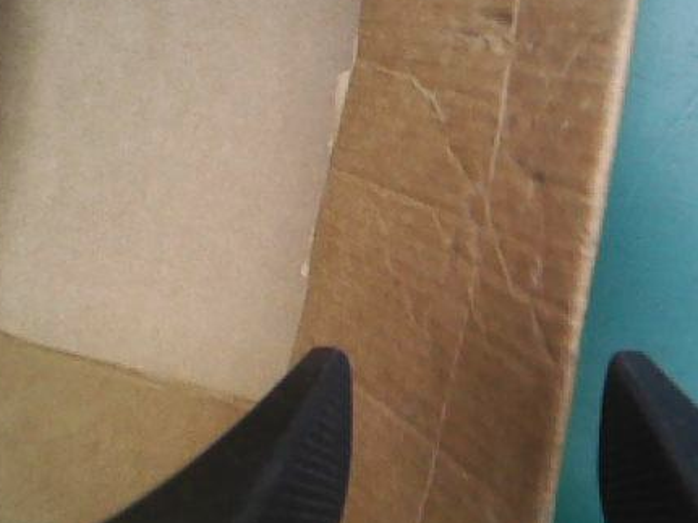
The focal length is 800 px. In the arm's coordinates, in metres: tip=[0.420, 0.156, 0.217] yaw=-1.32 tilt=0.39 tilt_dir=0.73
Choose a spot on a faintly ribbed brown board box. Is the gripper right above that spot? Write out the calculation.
Faintly ribbed brown board box: pixel (485, 52)
Going straight down, the gripper lands at: (547, 294)
Error right in the image: about -0.009 m
Error up in the image: about 0.062 m
Image right, in the arm's axes = (cos(yaw), sin(yaw)) = (cos(-1.32), sin(-1.32)) = (0.248, -0.969)
Image up, in the arm's axes = (-sin(yaw), cos(yaw)) = (0.969, 0.248)
Move = error right * image right + error up * image up = -0.009 * (0.248, -0.969) + 0.062 * (0.969, 0.248) = (0.058, 0.024) m
Target = tip + move = (0.420, 0.156) + (0.058, 0.024) = (0.478, 0.180) m
Length of the move = sqrt(0.058^2 + 0.024^2) = 0.063 m
Lined up (within 0.02 m)? 0.063 >= 0.02, so no
